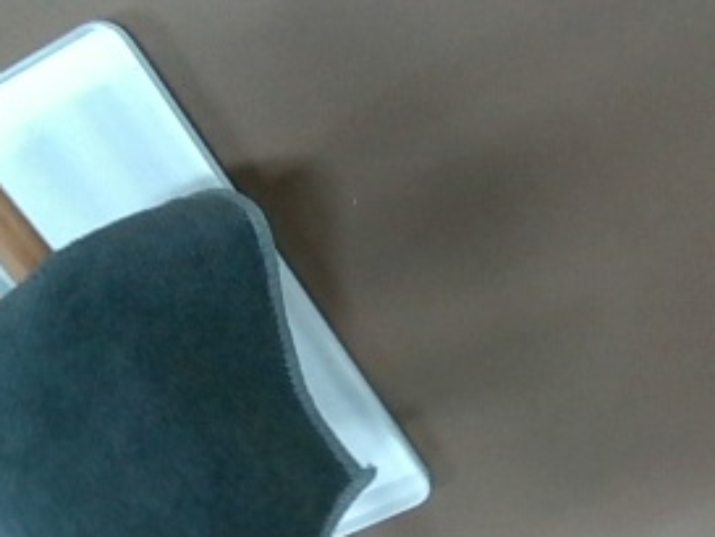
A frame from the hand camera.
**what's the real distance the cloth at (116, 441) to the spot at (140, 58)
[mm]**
147 mm

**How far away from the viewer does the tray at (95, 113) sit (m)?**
0.40 m

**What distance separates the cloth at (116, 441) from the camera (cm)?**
32 cm

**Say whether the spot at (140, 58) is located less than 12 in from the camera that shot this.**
No

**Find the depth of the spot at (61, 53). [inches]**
15 in

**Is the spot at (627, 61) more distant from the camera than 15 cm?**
Yes

